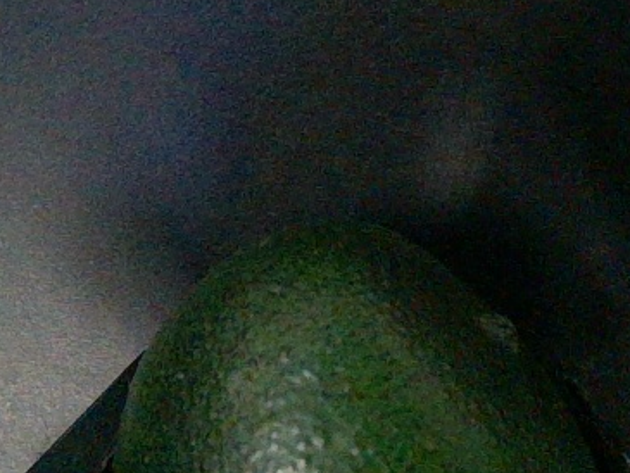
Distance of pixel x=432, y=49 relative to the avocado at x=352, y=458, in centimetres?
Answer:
6.6 cm.
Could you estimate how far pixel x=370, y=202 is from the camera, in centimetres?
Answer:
10.9 cm.
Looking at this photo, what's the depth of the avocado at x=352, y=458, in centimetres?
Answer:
6.2 cm.
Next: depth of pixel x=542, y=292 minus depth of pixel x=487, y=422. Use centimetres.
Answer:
4.7 cm.
